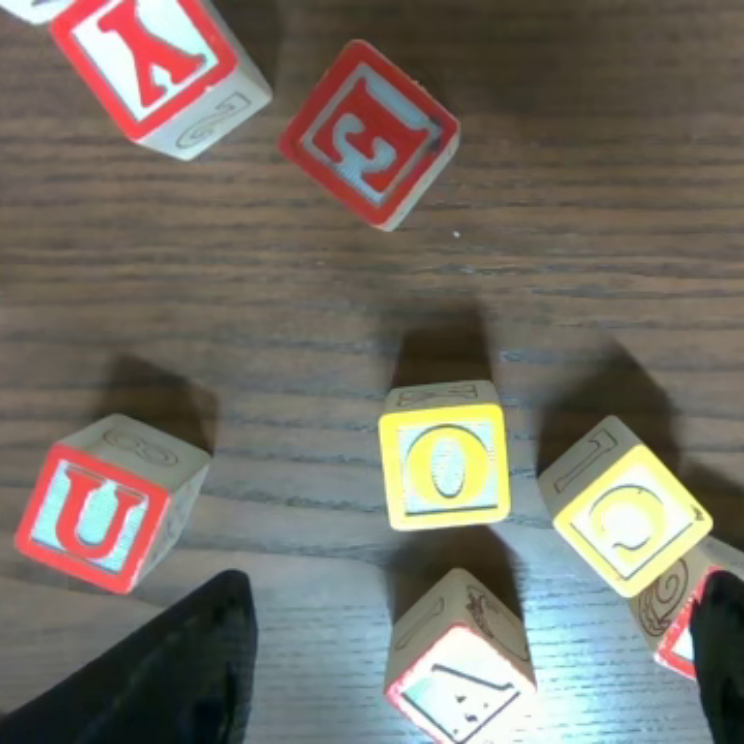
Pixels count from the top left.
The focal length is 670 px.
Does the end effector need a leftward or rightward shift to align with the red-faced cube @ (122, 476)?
left
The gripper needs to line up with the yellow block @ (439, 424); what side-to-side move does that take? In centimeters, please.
left by 0.7 centimeters
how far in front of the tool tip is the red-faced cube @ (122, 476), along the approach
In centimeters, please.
5.9 centimeters
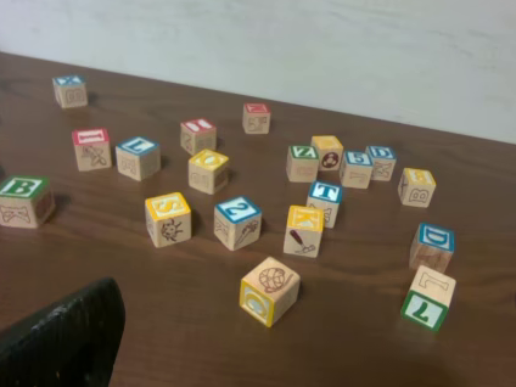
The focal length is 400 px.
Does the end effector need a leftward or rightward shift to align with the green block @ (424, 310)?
right
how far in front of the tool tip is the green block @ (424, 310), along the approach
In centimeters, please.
15.2 centimeters
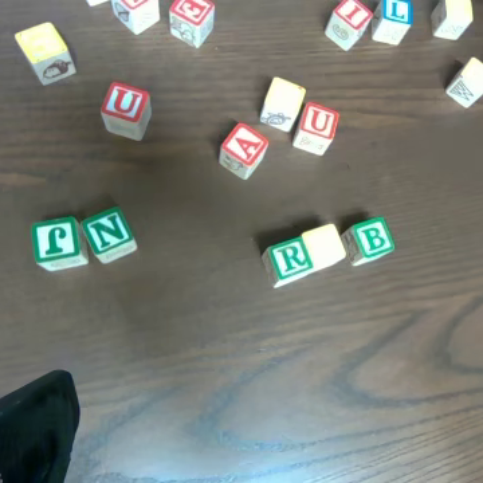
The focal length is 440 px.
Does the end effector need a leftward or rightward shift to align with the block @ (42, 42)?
left
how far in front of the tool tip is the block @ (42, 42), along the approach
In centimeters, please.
30.5 centimeters
